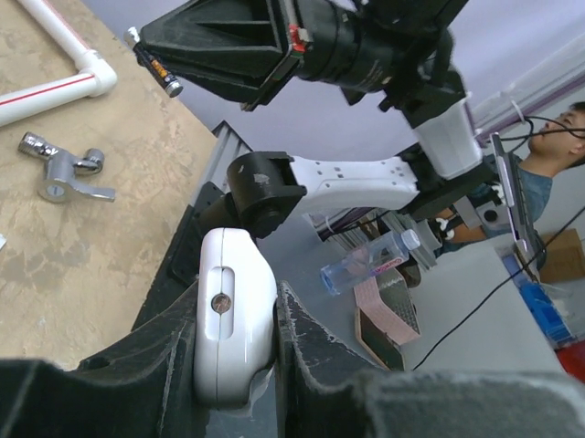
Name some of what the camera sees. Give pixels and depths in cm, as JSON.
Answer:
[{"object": "remote", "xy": [235, 316], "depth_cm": 9.7}]

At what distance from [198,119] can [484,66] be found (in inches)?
20.20

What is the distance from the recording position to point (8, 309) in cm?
27.8

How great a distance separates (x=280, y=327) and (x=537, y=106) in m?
0.728

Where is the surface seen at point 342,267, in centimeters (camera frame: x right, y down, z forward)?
(9.0, 9.0, 72.7)

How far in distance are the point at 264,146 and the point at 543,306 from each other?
2461 millimetres

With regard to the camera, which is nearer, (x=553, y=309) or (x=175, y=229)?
(x=175, y=229)

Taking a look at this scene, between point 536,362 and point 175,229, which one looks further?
point 536,362

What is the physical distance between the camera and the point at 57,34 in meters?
0.459

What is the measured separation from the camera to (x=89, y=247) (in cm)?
36.4

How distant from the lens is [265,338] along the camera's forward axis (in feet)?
0.324

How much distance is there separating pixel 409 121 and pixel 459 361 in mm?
2421

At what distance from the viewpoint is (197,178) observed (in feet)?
1.901

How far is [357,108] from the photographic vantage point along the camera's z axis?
0.720 meters

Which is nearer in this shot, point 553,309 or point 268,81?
point 268,81

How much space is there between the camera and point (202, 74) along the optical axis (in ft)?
0.775

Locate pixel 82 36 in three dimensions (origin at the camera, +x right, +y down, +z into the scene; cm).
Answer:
(-29.3, -25.4, 52.6)

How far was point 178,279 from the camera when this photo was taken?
0.435 metres
